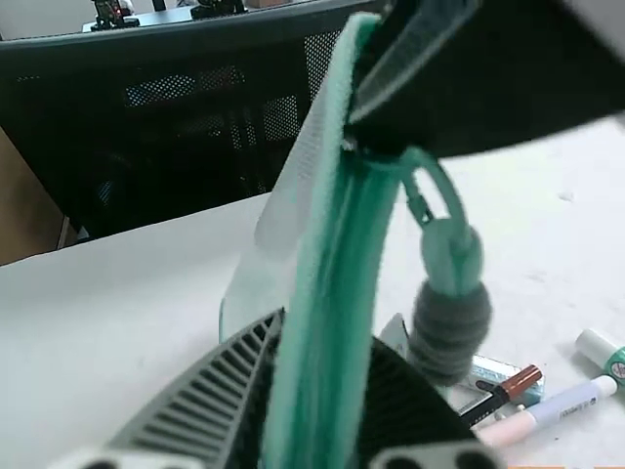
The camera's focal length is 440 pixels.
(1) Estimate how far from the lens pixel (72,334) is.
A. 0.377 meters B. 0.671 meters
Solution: A
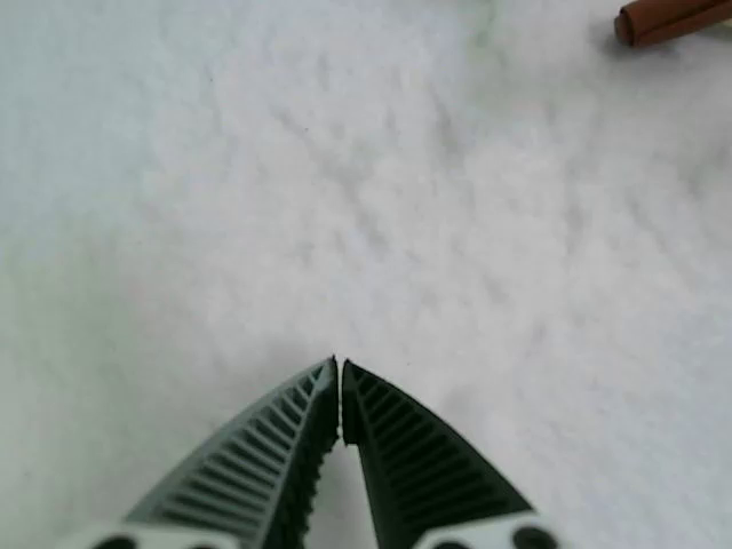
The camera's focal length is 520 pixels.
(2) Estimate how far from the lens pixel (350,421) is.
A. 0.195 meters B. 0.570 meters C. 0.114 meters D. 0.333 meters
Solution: C
